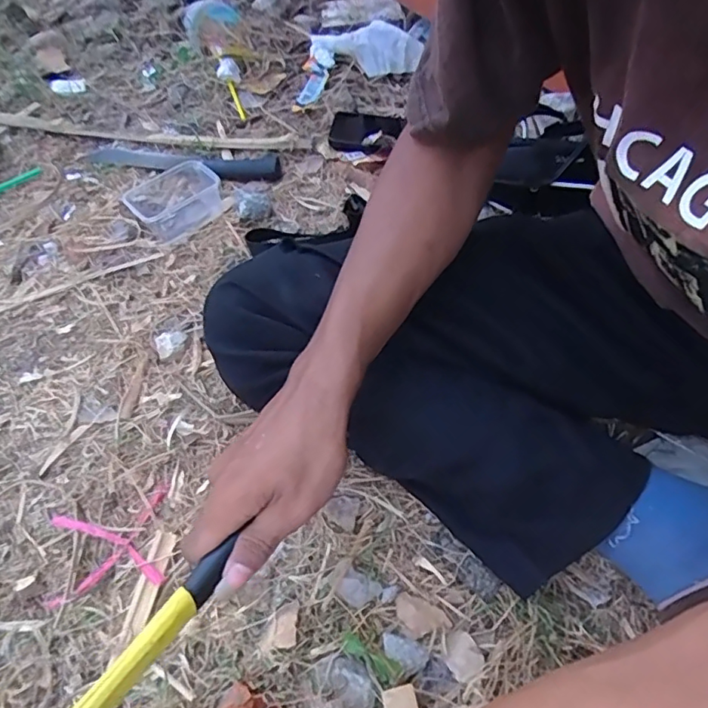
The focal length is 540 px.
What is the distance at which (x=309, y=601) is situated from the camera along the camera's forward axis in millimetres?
406

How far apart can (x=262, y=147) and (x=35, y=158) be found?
32.8 centimetres

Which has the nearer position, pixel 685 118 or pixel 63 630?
pixel 685 118

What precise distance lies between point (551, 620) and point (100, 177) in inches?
29.01

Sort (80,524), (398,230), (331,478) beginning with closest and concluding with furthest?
(331,478) → (398,230) → (80,524)

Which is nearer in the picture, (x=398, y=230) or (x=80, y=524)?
(x=398, y=230)

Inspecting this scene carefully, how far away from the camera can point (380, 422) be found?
1.315ft

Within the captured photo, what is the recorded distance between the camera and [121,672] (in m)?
0.275

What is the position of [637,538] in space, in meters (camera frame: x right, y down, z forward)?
(0.197, 0.128, 0.379)

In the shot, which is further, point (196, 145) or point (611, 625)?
point (196, 145)

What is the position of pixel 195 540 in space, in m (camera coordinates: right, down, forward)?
(-0.092, 0.108, 0.316)

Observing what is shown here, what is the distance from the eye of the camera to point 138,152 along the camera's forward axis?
76.5cm

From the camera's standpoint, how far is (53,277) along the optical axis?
0.637 m

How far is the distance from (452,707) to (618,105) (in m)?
0.379

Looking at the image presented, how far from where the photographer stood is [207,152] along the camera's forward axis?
75.2cm

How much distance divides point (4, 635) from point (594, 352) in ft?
1.634

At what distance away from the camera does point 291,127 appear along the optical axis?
75.9 centimetres

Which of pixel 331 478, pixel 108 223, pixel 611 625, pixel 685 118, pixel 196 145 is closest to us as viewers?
pixel 685 118

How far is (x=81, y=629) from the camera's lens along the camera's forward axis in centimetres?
40.6

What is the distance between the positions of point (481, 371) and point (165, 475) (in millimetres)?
284

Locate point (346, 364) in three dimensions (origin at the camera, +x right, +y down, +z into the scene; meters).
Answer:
(-0.005, 0.007, 0.327)

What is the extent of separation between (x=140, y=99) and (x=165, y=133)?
0.119 metres

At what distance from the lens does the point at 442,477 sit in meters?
0.407
